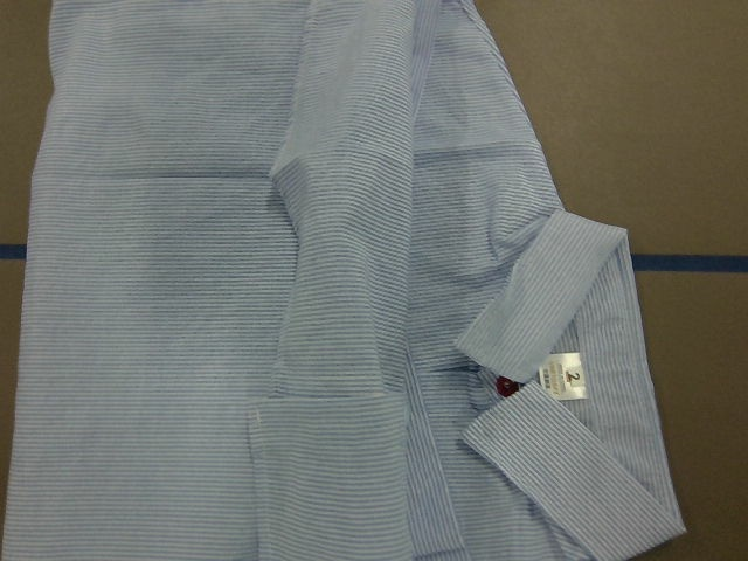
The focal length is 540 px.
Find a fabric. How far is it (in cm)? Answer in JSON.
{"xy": [302, 233], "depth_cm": 29.1}
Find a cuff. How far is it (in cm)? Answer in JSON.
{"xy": [528, 433], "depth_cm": 28.0}
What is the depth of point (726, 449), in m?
0.28
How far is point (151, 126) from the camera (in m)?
0.33
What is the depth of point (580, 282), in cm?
29.3
